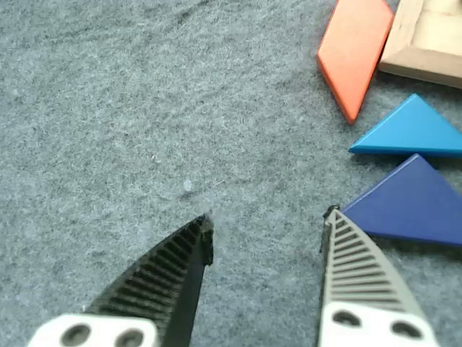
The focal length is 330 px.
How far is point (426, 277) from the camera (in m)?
0.129
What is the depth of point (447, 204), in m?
0.123
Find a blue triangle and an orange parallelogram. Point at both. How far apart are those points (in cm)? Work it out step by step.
Blue triangle: at (414, 128), depth: about 13.1 cm
Orange parallelogram: at (358, 28), depth: about 14.2 cm
Difference across the image: about 4.8 cm
Depth difference = 14.2 - 13.1 = 1.1 cm
Total distance = sqrt(difference across the image^2 + depth difference^2) = sqrt(4.8^2 + 1.1^2) = 4.9 cm
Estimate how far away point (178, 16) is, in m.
0.178
